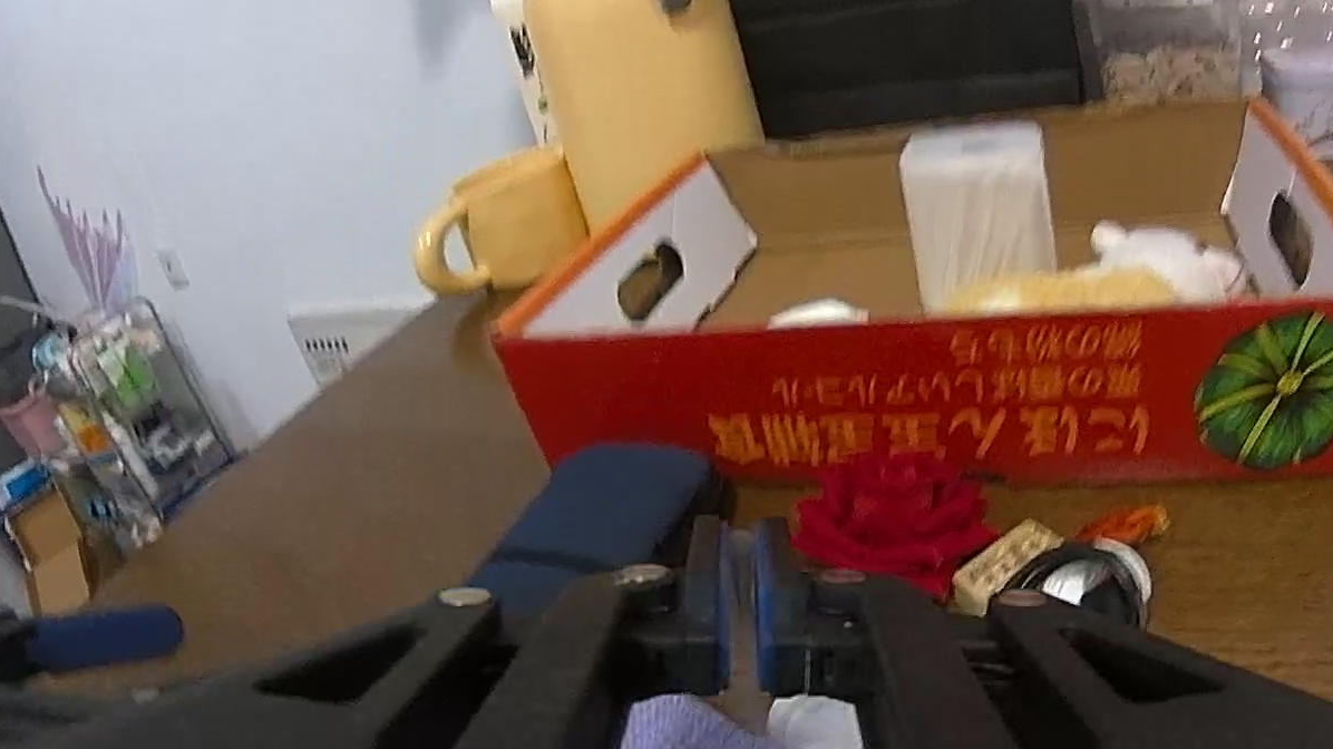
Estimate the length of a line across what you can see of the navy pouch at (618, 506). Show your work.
Actual size ~ 9.0 cm
Opposite edges: (472, 570), (711, 467)
Size in the image = sqrt((711 - 472)**2 + (570 - 467)**2) = 260 px
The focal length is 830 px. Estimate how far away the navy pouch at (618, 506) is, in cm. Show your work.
Depth = focal length * actual size / size in the image = 830 * 9.0 / 260 = 28.7 cm
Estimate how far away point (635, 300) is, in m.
0.412
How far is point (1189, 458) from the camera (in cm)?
23.9
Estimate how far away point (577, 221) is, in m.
0.589
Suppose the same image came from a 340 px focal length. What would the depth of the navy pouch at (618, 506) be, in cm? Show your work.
Depth = focal length * actual size / size in the image = 340 * 9.0 / 260 = 11.8 cm
